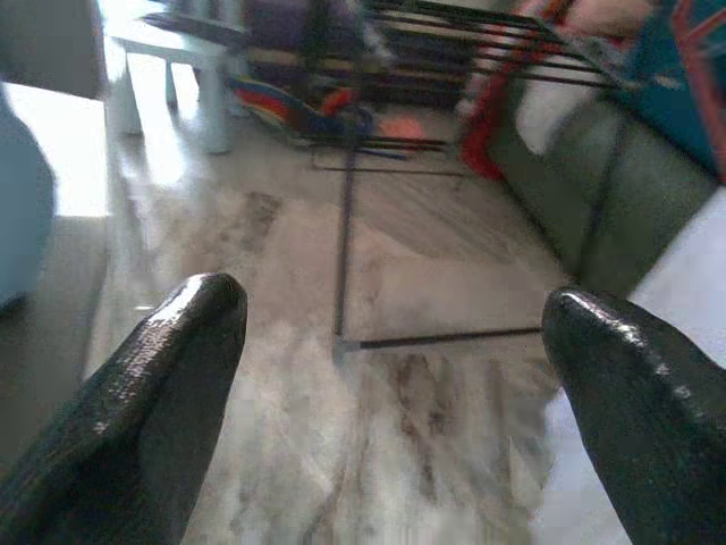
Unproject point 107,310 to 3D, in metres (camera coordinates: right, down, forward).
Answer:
(-0.271, 0.040, 0.472)

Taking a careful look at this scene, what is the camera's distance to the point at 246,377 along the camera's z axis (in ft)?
2.876

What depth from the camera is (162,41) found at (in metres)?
1.176

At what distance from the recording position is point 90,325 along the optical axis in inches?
17.83

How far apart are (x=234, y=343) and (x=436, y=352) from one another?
93.7 cm

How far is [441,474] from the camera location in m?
0.822

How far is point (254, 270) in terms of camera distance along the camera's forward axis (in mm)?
1062

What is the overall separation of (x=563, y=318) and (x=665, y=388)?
2.9cm

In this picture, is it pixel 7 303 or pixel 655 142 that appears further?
pixel 655 142

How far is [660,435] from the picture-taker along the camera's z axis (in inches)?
2.56

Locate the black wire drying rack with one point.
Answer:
(346, 227)

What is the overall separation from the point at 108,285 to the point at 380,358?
0.585m

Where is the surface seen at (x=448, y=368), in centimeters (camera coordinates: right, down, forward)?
(16.9, 20.6, 98.0)

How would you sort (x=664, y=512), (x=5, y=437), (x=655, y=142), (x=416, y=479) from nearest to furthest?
(x=664, y=512)
(x=5, y=437)
(x=416, y=479)
(x=655, y=142)

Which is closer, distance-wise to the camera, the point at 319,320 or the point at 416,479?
the point at 416,479

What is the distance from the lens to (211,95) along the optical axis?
124.5 cm

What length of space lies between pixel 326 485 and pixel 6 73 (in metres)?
0.692

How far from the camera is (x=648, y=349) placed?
0.070m
